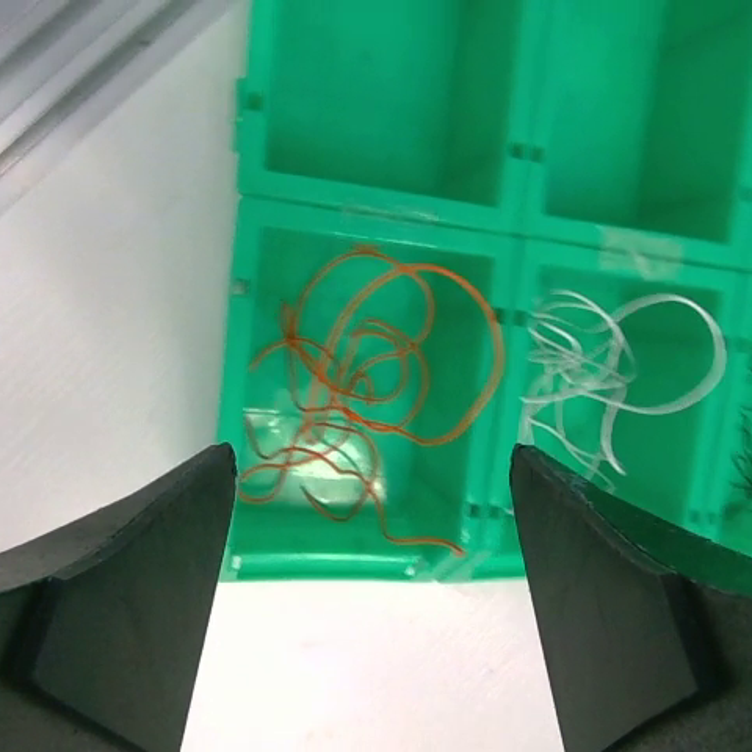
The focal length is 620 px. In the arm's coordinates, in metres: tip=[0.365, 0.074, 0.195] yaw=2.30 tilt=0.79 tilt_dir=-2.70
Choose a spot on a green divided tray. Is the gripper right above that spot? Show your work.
Green divided tray: at (386, 105)
Going straight down, the gripper lands at: (283, 371)
Gap right in the image: about 0.057 m
Gap up in the image: about 0.137 m
Image right, in the arm's axes = (cos(yaw), sin(yaw)) = (cos(2.30), sin(2.30)) = (-0.666, 0.746)
Image up, in the arm's axes = (-sin(yaw), cos(yaw)) = (-0.746, -0.666)
Move = gap right * image right + gap up * image up = 0.057 * (-0.666, 0.746) + 0.137 * (-0.746, -0.666) = (-0.140, -0.049) m
Target = tip + move = (0.365, 0.074) + (-0.140, -0.049) = (0.225, 0.025) m
Length of the move = sqrt((-0.140)^2 + (-0.049)^2) = 0.148 m
Lined up (within 0.02 m)? 0.148 >= 0.02, so no
